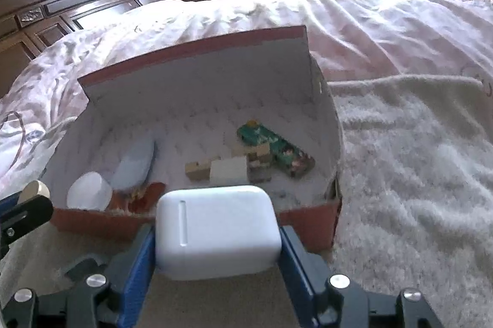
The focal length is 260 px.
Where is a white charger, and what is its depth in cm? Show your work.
Position in the image: (210, 232)
Edges: (155, 237), (278, 228)
Size in the image = √((278 - 155)² + (237 - 228)²) = 123 px
Actual size ≈ 5.2 cm
Distance = focal length × actual size / size in the image = 260 × 5.2 / 123 = 11.0 cm
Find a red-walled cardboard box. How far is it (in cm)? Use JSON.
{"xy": [191, 95], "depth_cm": 28.0}
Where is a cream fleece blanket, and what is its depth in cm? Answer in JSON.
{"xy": [417, 165], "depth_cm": 16.9}
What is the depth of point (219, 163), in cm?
19.9
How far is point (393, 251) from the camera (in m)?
0.137
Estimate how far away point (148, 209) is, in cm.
21.4
